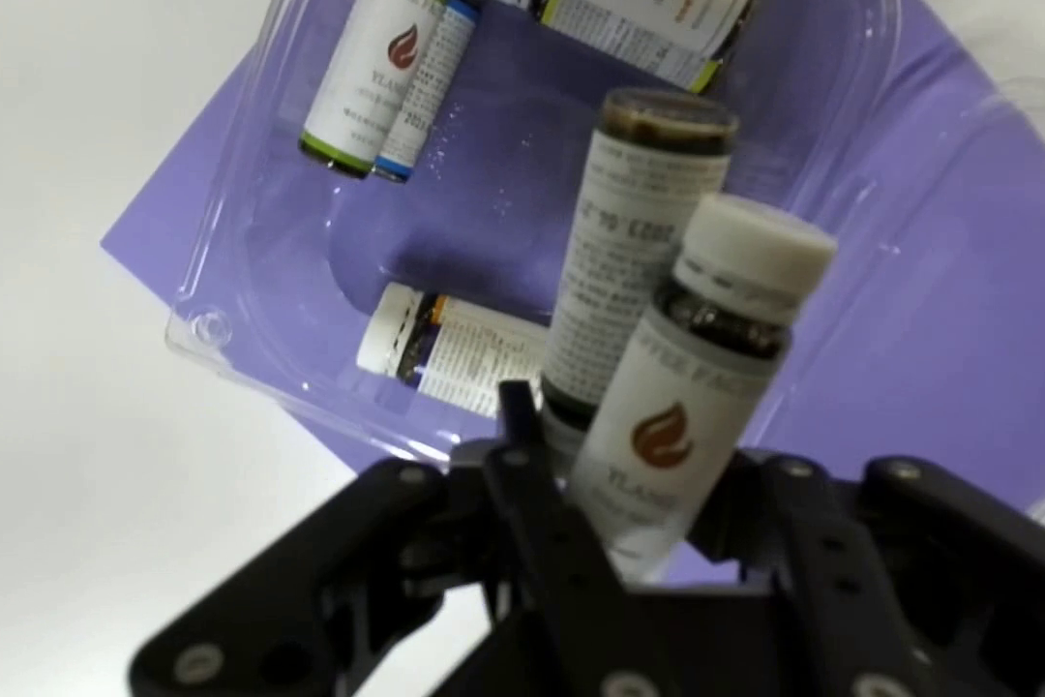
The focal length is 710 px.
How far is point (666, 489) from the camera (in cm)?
12.0
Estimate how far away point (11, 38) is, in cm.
25.8
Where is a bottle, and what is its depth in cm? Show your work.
Pixel: (711, 337)
Opposite edges: (624, 354), (749, 418)
Size in the image = √((749 - 624)² + (418 - 354)²) = 140 px
Actual size ≈ 2.2 cm
Distance from the camera = focal length · actual size / size in the image = 710 · 2.2 / 140 = 11.2 cm
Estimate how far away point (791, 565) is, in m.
0.09
